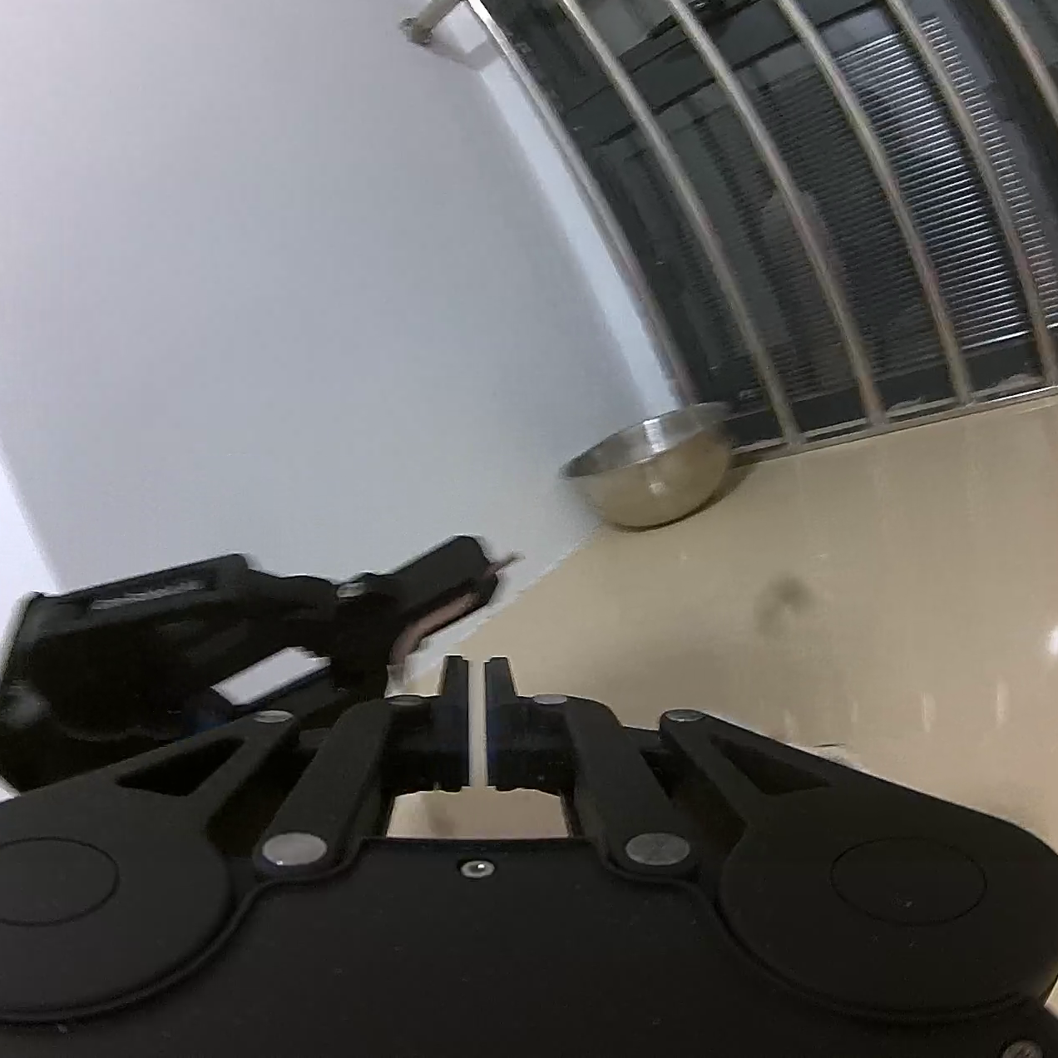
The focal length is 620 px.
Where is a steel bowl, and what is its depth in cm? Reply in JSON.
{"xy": [650, 474], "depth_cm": 72.0}
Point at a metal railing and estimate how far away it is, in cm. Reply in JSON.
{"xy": [724, 271], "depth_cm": 72.6}
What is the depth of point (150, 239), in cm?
51.7
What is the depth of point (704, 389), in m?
0.862
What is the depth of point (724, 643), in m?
0.442
